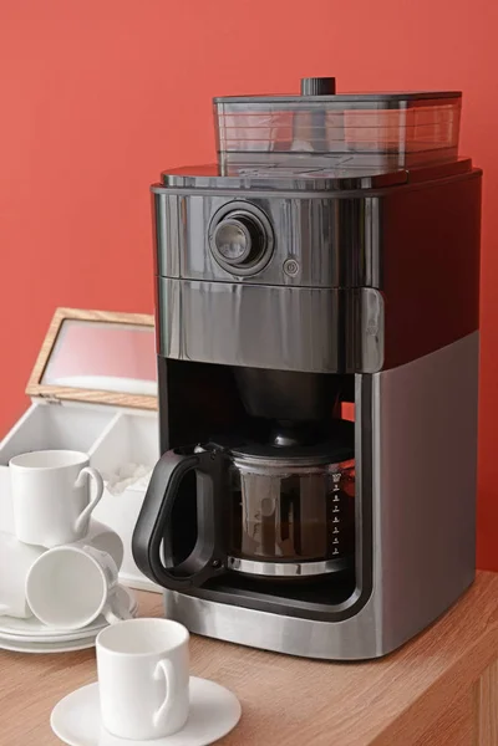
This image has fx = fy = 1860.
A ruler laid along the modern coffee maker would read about 1.3 feet.
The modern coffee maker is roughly 0.7 feet across.
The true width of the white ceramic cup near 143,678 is 0.2 feet.
